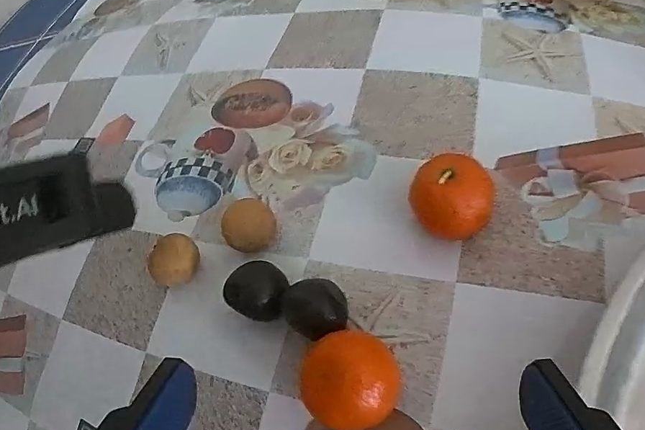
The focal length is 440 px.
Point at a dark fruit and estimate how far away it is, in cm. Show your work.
Location: (314, 305)
Edges: (285, 319), (345, 295)
Span in the image = sqrt((345 - 285)**2 + (319 - 295)**2) = 65 px
Physical span ~ 2.5 cm
Distance from the camera = focal length * physical span / span in the image = 440 * 2.5 / 65 = 16.9 cm
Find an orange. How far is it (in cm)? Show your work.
Location: (350, 377)
Edges: (300, 381), (400, 381)
Span in the image = 400 - 300 = 100 px
Physical span ~ 3.5 cm
Distance from the camera = focal length * physical span / span in the image = 440 * 3.5 / 100 = 15.4 cm
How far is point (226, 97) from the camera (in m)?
0.260
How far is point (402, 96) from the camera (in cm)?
23.5
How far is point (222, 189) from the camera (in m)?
0.227
